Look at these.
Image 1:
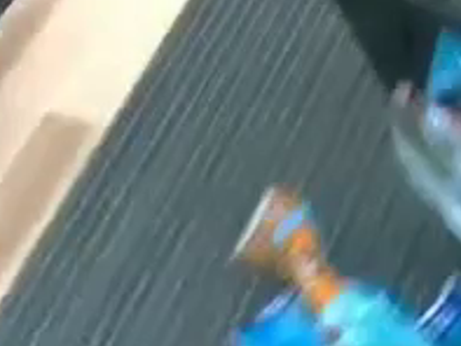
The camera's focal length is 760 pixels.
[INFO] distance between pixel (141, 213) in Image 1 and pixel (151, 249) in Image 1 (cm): 1.8
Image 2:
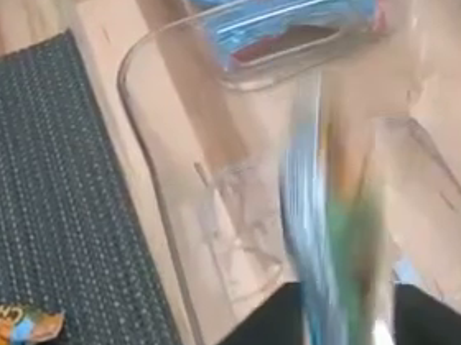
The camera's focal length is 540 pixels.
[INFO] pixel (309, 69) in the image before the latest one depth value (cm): 36.3
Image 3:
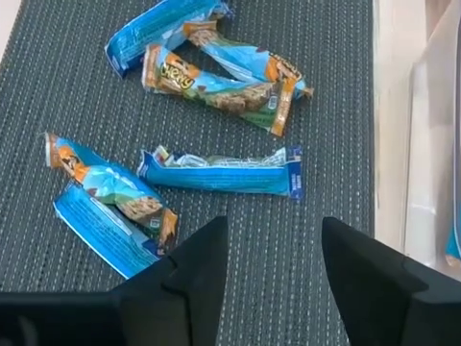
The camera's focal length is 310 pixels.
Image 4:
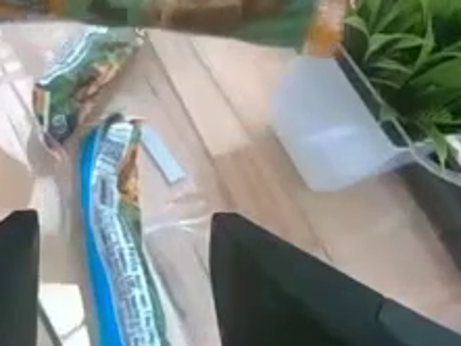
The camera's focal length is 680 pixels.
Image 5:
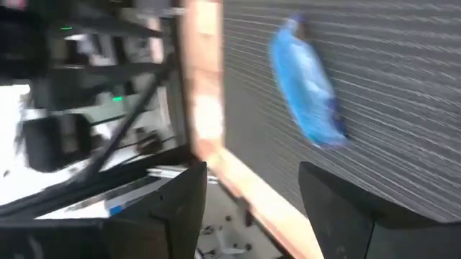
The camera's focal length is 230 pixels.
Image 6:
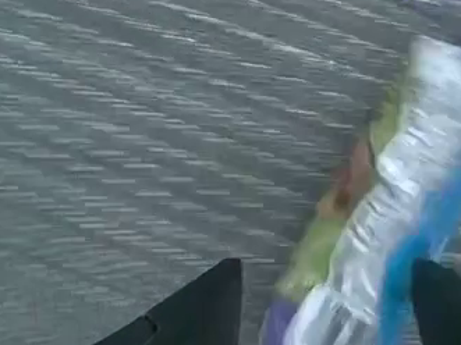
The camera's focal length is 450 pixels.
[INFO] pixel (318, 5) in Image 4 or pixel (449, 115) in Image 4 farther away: pixel (449, 115) in Image 4
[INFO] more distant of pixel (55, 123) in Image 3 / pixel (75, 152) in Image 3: pixel (55, 123) in Image 3
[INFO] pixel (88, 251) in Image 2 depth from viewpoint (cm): 32.0
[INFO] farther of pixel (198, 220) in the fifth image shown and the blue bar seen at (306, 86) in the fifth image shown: blue bar seen at (306, 86) in the fifth image shown
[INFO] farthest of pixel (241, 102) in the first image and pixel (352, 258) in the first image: pixel (241, 102) in the first image
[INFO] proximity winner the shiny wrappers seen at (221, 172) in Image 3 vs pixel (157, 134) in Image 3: shiny wrappers seen at (221, 172) in Image 3
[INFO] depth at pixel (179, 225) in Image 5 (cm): 6.8
